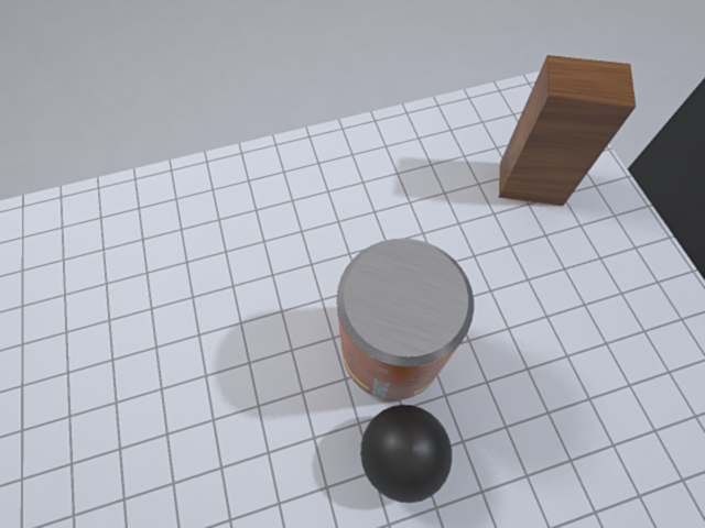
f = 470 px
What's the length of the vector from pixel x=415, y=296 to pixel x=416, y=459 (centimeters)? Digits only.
9

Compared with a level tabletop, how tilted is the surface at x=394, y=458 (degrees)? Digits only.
21

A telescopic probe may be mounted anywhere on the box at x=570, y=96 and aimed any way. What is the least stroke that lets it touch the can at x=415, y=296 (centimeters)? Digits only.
13

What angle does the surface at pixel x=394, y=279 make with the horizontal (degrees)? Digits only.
0

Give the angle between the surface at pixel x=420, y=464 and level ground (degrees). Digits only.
21

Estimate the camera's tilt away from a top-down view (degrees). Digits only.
26

